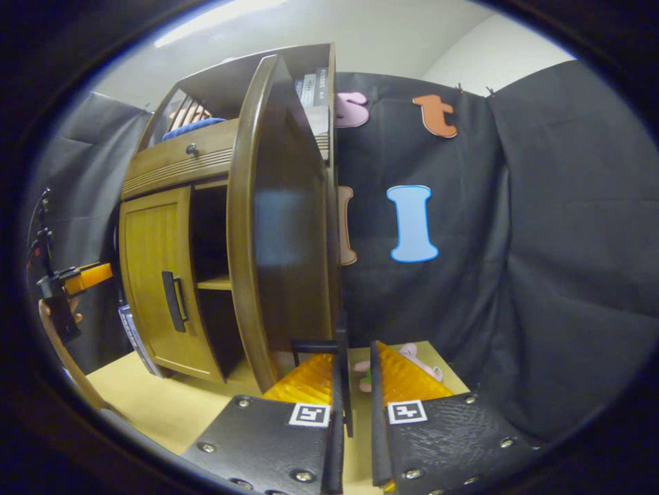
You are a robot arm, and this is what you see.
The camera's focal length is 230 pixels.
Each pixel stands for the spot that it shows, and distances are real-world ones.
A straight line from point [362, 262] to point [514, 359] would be 87.5 cm long.
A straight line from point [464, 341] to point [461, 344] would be 2.2 cm long.
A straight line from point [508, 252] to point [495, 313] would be 32.7 cm long.
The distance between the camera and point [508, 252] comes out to 72.4 cm.
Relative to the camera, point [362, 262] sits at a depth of 78.8 cm.
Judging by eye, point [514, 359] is 59.1 cm from the camera.
